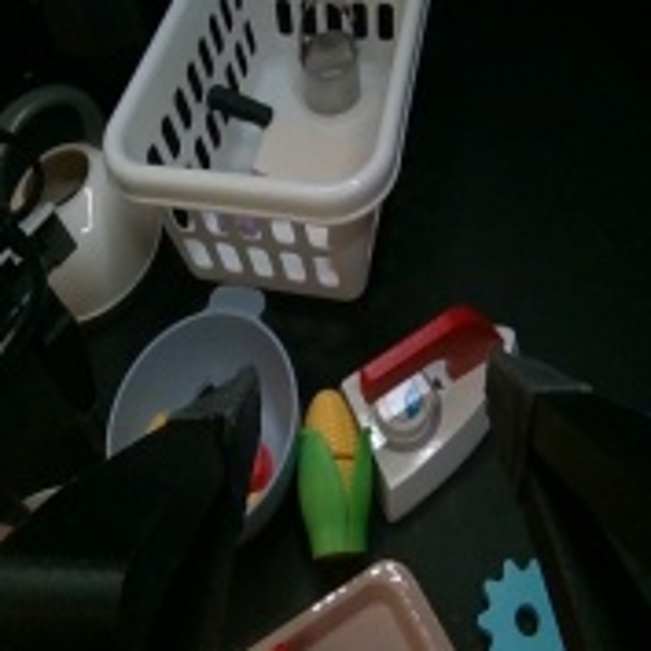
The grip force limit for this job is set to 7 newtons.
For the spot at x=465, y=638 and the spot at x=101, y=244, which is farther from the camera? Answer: spot at x=101, y=244
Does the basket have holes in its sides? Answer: Yes, the basket has rows of holes in its sides.
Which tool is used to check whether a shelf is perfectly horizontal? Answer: A spirit level
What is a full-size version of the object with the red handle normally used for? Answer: Pressing wrinkles out of clothes
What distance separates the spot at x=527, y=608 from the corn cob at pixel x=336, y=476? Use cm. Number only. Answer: 12.8
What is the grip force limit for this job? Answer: The grip force limit is 7 newtons.
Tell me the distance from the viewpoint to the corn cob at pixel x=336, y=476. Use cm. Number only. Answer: 36.1
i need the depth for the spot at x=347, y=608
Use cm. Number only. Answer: 35.2
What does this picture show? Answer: A gripper's dark jaws reach over a black surface holding a white plastic basket, a grey bowl and several toy-like household items.
